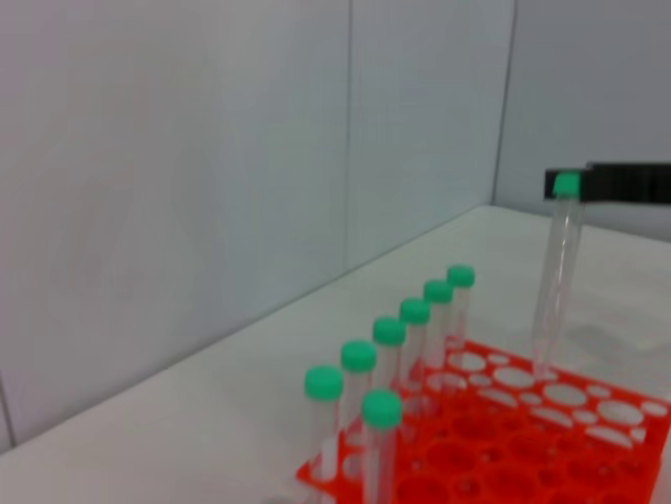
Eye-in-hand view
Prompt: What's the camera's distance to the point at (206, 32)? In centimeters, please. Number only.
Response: 50.1

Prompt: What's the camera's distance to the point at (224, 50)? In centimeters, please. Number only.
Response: 52.0

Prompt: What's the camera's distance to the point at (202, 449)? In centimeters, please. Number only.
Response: 46.4

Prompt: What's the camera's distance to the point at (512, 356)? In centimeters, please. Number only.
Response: 49.0

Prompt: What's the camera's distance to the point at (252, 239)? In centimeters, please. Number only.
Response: 60.7

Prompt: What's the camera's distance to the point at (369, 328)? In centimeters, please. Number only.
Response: 63.3

